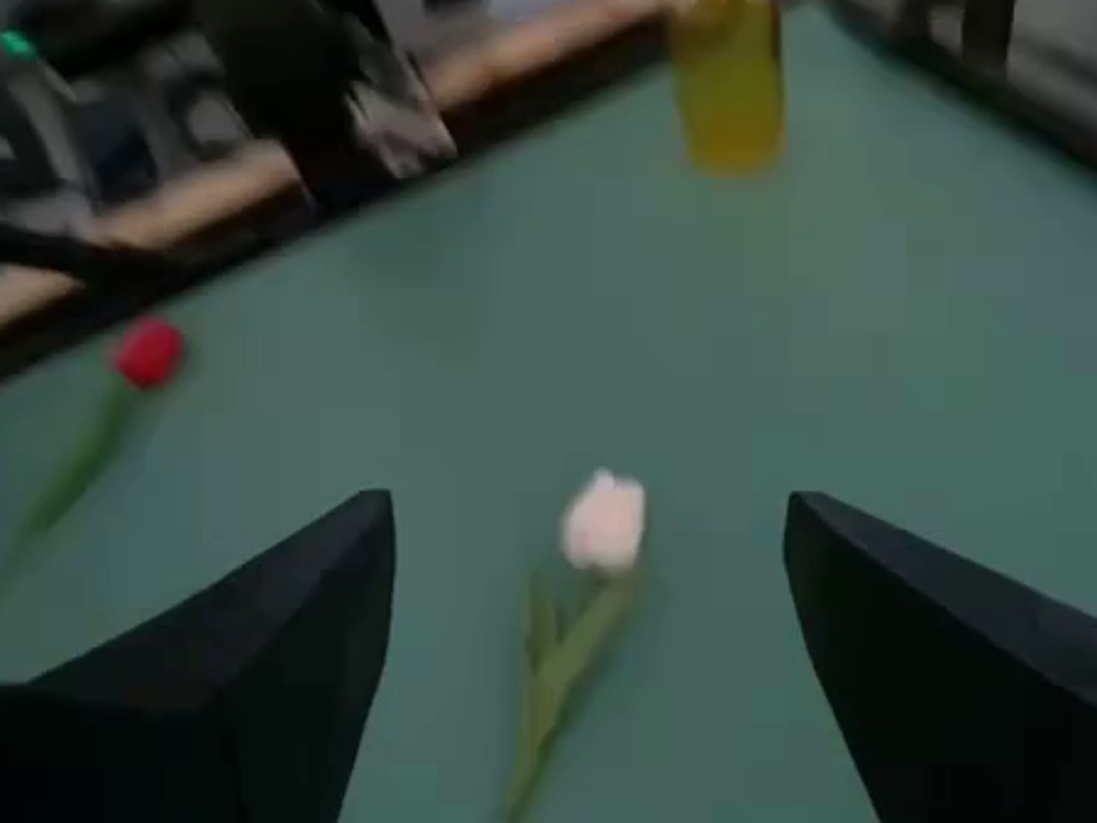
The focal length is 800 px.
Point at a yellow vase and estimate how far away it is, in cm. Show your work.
Location: (724, 20)
Edge pixels: (676, 61), (778, 54)
Apparent span = √((778 - 676)² + (61 - 54)²) = 102 px
True span ≈ 5.7 cm
Depth = focal length × true span / apparent span = 800 × 5.7 / 102 = 44.7 cm
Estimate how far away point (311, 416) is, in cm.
45.9
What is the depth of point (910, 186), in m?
0.43
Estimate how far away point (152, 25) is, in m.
0.90
